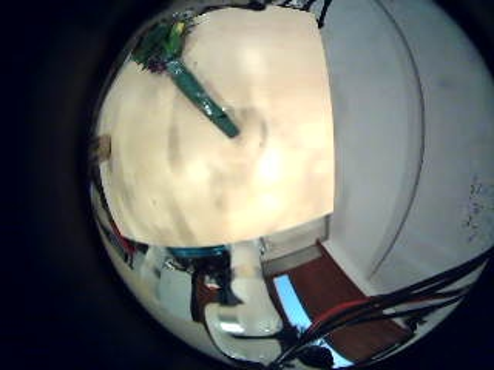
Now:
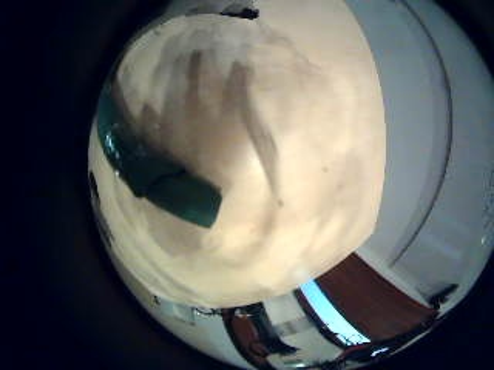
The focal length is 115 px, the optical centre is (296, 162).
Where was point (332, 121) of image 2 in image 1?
[291, 117]
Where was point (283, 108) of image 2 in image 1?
[270, 109]
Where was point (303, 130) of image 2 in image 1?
[276, 118]
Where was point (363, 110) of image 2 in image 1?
[312, 115]
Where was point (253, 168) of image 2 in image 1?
[255, 128]
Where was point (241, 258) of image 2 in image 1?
[235, 173]
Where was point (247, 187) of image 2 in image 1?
[251, 134]
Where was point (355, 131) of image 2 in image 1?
[305, 124]
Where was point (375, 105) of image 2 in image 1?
[323, 114]
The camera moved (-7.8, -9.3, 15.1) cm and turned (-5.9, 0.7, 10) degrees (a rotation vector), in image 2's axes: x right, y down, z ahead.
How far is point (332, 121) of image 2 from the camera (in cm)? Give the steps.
Match in image 1: (291, 117)
Lens distortion: small
With the camera's turn undone = (291, 117) rotated by (5.9, -0.7, -10) degrees = (280, 105)
Disparity in x = 280 - 332 = -52 px
Pixels from centre = 280 - 296 = -16 px
Depth = (focal length × move right - pixels from centre × move ahead) / disparity = (115 × (-7.8) - (-16) × 15.1) / (-52) = (-897 - (-241.6)) / (-52) = -655.4 / (-52) = 12.6 cm
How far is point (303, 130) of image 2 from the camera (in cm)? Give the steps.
Match in image 1: (276, 118)
Lens distortion: small
With the camera's turn undone = (276, 118) rotated by (5.9, -0.7, -10) degrees = (265, 108)
Disparity in x = 265 - 303 = -38 px
Pixels from centre = 265 - 296 = -31 px
Depth = (focal length × move right - pixels from centre × move ahead) / disparity = (115 × (-7.8) - (-31) × 15.1) / (-38) = (-897 - (-468.1)) / (-38) = -428.9 / (-38) = 11.3 cm
